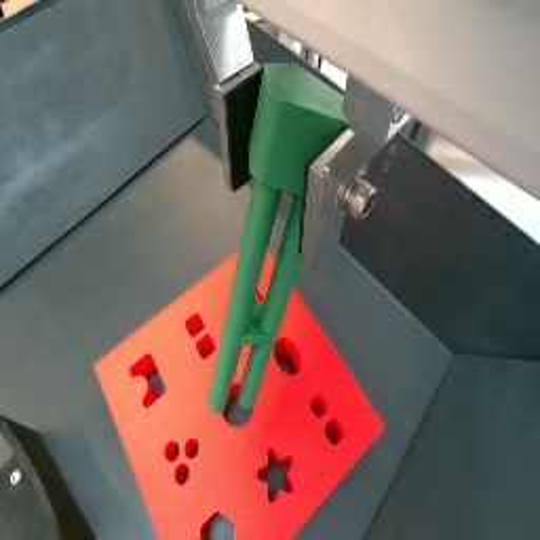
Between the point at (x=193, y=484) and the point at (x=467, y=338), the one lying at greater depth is the point at (x=467, y=338).
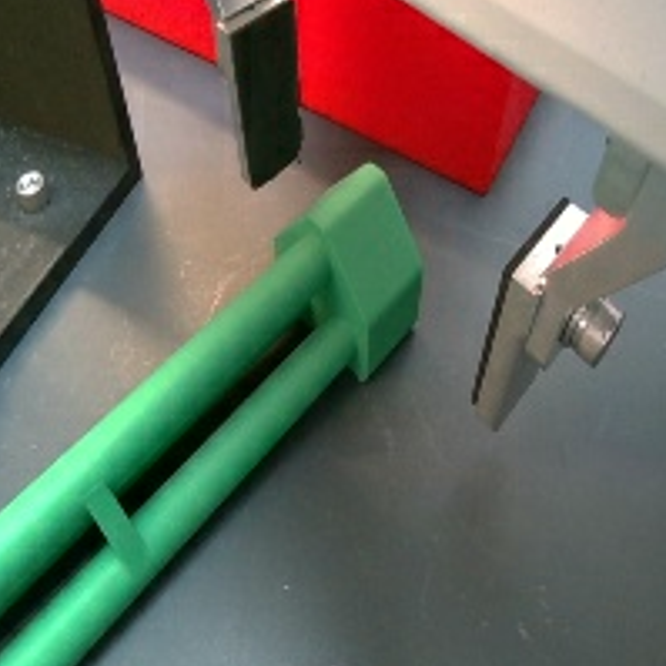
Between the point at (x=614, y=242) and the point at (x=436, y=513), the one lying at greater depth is the point at (x=436, y=513).
